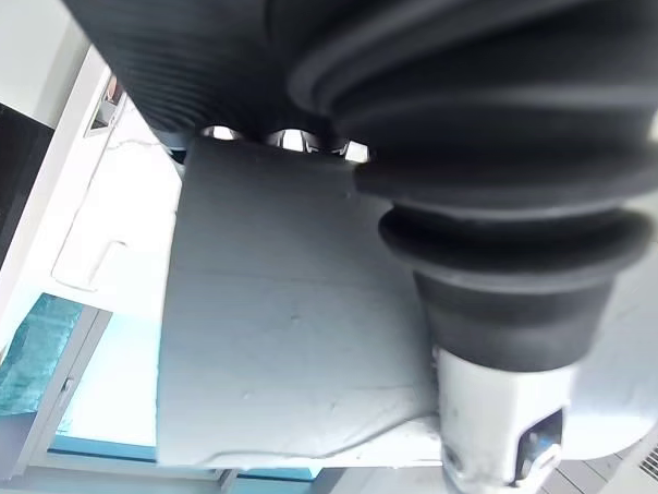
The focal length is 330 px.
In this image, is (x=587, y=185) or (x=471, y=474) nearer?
(x=587, y=185)

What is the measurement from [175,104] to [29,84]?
842 millimetres

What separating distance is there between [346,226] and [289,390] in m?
0.040

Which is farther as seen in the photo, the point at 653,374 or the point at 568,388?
the point at 653,374

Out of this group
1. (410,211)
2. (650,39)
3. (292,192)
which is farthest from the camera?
(292,192)

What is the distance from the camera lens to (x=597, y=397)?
8.9 centimetres

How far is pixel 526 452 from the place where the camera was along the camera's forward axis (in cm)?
6.5

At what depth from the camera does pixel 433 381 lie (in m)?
0.079

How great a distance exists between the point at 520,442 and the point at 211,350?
0.215ft

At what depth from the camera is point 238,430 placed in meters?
0.075

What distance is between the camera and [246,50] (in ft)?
0.206

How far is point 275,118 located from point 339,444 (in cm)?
8.2

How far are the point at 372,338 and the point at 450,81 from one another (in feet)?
0.180

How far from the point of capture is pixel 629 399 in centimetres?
9.0

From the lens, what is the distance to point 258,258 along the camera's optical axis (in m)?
0.076

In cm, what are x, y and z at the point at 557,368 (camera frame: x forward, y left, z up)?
(6.0, -4.2, -2.2)

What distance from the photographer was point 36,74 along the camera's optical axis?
0.650 meters

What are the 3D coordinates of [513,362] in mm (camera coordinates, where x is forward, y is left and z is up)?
(59, -33, -21)

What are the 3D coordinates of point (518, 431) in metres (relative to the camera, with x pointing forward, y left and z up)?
(0.064, -0.037, -0.036)

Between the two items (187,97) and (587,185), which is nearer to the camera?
(587,185)

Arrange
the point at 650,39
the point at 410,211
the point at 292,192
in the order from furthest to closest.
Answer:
the point at 292,192, the point at 410,211, the point at 650,39

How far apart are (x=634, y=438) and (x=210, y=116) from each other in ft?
0.517

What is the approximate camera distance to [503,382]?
0.061 meters
